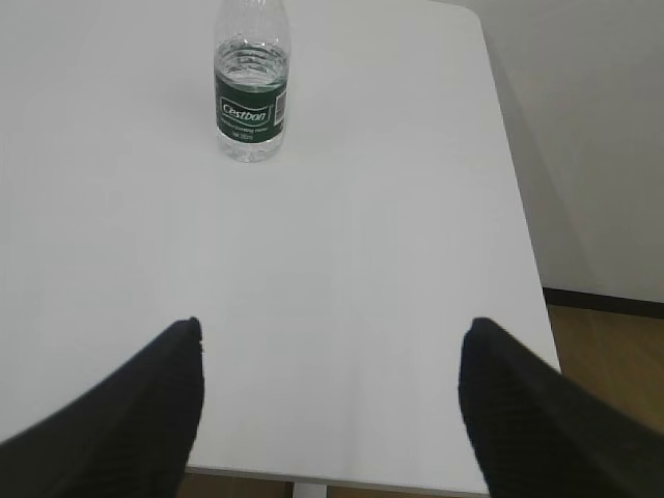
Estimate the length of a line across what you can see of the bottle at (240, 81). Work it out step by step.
Actual size: about 5.9 cm
Endpoints: (214, 81), (287, 81)
Size in pixels = 287 - 214 = 73 px
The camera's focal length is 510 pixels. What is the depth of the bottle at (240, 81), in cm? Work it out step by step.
Depth = focal length * actual size / size in pixels = 510 * 5.9 / 73 = 41.2 cm
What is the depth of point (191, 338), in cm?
10.9
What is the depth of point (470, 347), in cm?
11.2
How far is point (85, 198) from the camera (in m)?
0.410
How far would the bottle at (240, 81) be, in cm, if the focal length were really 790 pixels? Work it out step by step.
Depth = focal length * actual size / size in pixels = 790 * 5.9 / 73 = 63.8 cm
